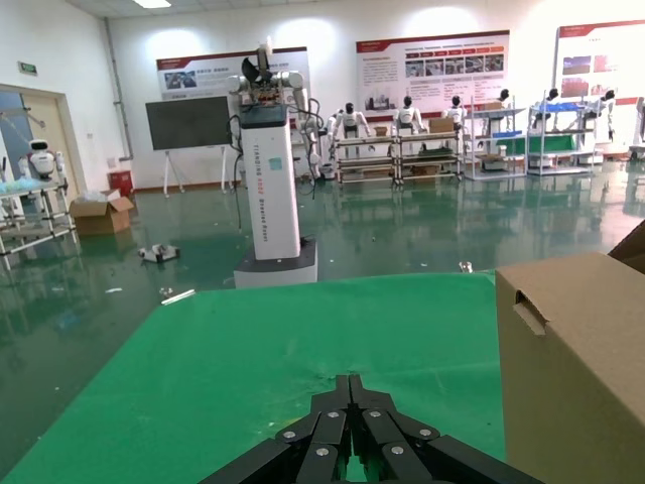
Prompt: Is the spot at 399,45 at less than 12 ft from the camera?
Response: No.

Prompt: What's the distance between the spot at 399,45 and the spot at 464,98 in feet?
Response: 4.3 ft.

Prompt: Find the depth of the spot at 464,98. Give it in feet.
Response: 20.6 ft.

